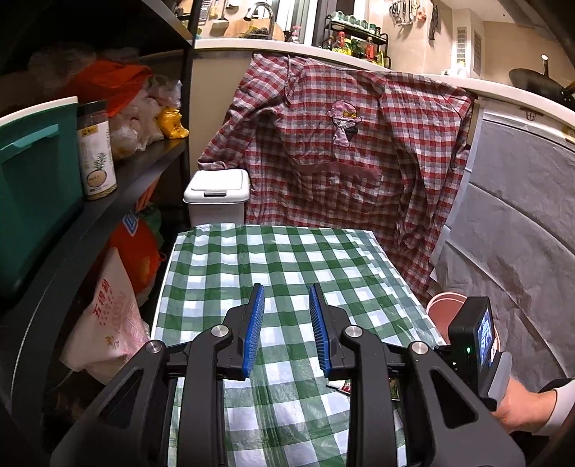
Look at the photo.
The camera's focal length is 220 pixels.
What's the depth to the spot at 227,60?
Answer:
56.1 cm
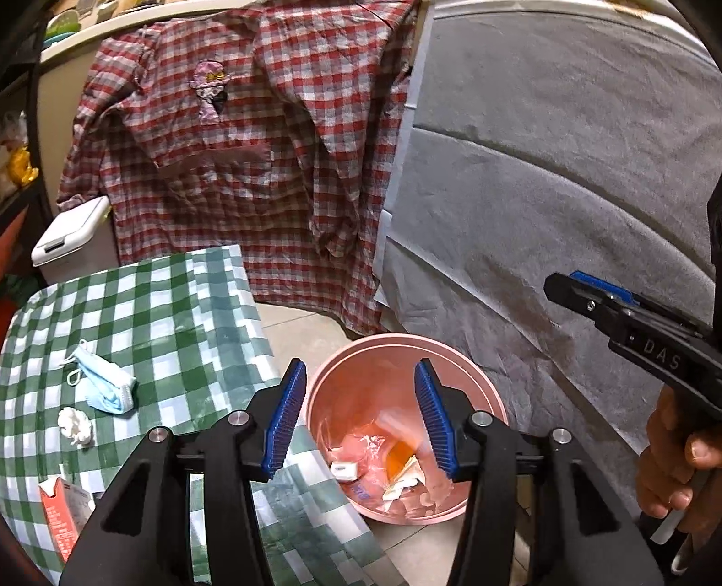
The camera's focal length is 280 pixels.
What's the depth to the spot at 211,277?
Answer:
36.1 cm
